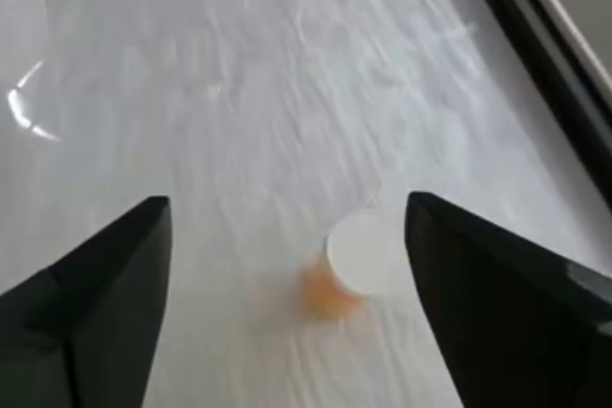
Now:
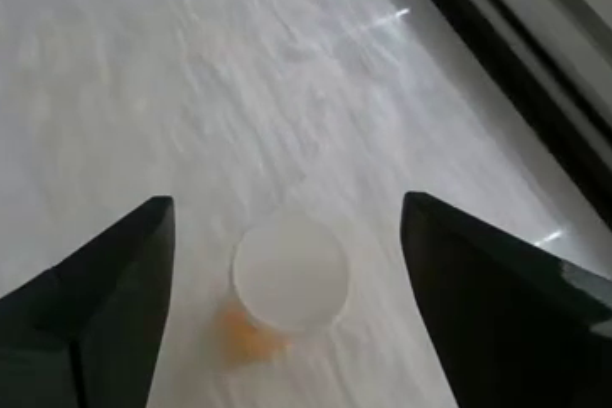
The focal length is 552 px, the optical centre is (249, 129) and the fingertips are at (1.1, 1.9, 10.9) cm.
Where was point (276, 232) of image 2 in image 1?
[361, 226]
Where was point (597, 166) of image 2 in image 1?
out of view
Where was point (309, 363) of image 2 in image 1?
[367, 328]
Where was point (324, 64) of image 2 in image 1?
[408, 90]
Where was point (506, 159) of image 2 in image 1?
[559, 192]
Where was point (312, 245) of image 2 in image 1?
[386, 239]
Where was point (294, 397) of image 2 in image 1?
[352, 352]
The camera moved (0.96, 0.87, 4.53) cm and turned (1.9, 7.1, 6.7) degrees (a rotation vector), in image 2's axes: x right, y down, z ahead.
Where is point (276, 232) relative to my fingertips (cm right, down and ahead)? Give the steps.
Same point in image 1: (361, 226)
Lens distortion: small
Corrected for the turn = (361, 226) rotated by (-1.9, -7.1, -6.7) degrees = (303, 233)
Shift in x = 303 − 276 = 27 px
Pixels from centre = 303 − 249 = 54 px
Depth = (focal length × move right − pixels from centre × move ahead) / shift = (552 × 0.96 − 54 × 4.53) / 27 = (529.92 − 244.62) / 27 = 285.3 / 27 = 10.6 cm
Right of the camera = (x − centre x) × depth / focal length = (276 − 249) × 10.6 / 552 = 0.5 cm
Down from the camera = (y − centre y) × depth / focal length = (232 − 129) × 10.6 / 552 = 2.0 cm
Offset = (right, down, depth) − fingertips = (0.5, 2.0, 10.6) − (1.1, 1.9, 10.9) = (-0.6, 0.1, -0.3) cm
If I closed now, would that point be between the fingertips? yes
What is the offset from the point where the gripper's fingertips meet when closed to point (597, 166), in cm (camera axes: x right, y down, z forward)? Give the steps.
Same point in image 1: out of view, so can't triangulate
Estimated depth ≈ 18.6 cm
Right of the camera ≈ 11.9 cm
Down from the camera ≈ 1.2 cm
Offset = (right, down, depth) − fingertips = (11.9, 1.2, 18.6) − (1.1, 1.9, 10.9) = (10.8, -0.7, 7.7) cm
If I closed now, would that point be between the fingertips? no
